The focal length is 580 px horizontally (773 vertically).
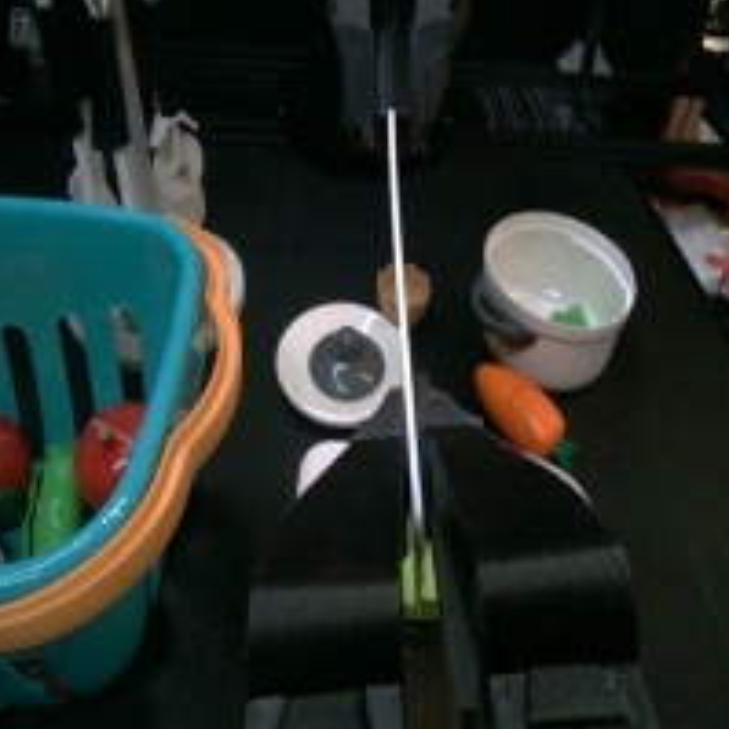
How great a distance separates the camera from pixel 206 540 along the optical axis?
296mm

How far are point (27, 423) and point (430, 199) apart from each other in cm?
31.4

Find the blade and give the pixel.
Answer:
[397, 225]

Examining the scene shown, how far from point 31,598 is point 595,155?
51.7 centimetres

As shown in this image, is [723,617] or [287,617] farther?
[723,617]

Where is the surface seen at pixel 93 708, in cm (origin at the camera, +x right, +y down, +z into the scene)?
(-11.3, 10.8, 25.1)

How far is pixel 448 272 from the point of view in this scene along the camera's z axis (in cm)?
42.6

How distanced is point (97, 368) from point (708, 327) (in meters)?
0.403

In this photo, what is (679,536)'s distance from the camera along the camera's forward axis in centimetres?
30.7

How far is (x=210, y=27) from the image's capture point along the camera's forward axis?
0.602 m

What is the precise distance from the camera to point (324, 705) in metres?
0.072

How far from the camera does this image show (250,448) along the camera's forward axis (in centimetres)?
32.9

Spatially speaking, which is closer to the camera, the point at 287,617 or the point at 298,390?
the point at 287,617

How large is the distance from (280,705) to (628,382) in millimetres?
352

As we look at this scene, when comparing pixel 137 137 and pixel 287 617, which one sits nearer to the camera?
pixel 287 617

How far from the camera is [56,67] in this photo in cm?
29.2

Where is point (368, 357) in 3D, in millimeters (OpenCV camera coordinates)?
(3, -4, 361)

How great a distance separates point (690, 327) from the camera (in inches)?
15.96
